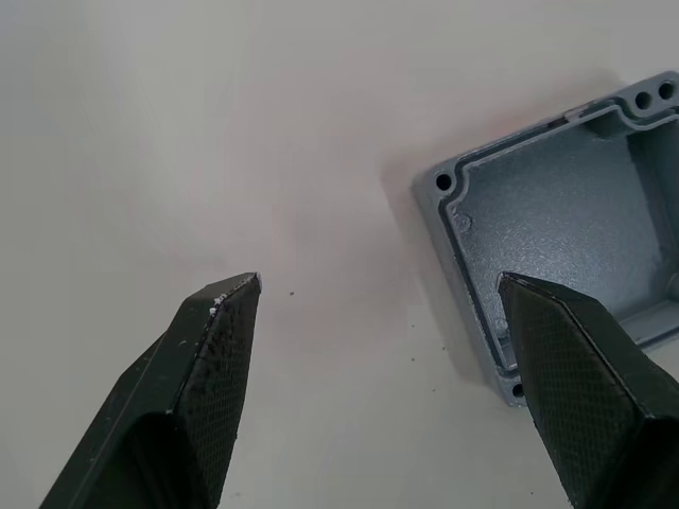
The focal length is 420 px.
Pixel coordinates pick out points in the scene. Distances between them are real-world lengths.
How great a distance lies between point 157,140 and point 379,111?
64mm

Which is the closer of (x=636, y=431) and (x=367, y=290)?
(x=636, y=431)

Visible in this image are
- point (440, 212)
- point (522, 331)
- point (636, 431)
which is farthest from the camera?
point (440, 212)

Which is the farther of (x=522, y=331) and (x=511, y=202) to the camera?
(x=511, y=202)

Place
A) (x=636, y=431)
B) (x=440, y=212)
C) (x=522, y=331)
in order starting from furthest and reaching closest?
(x=440, y=212) > (x=522, y=331) > (x=636, y=431)

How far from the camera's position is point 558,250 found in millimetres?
125

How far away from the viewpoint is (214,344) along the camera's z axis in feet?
0.23

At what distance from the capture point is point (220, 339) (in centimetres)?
7.2

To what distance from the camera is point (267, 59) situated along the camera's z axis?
4.66 inches

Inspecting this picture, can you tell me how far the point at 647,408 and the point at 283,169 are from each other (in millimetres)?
98

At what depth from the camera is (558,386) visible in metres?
0.07

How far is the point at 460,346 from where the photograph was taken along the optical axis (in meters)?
0.13

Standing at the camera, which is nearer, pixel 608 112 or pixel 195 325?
pixel 195 325

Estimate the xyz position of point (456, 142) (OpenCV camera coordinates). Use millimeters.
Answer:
(34, -33, 122)

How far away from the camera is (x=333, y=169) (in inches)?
4.78

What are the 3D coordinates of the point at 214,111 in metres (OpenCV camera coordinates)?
(-0.036, -0.040, 0.118)

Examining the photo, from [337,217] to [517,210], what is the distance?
53mm

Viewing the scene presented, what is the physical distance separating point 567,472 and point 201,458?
6.1 cm

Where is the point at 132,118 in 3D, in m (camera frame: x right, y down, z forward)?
(-0.059, -0.038, 0.116)

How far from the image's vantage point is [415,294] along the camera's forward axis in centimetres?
12.5

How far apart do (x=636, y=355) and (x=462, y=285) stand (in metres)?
0.06

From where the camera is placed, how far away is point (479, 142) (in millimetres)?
122

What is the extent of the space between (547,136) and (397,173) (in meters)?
0.04
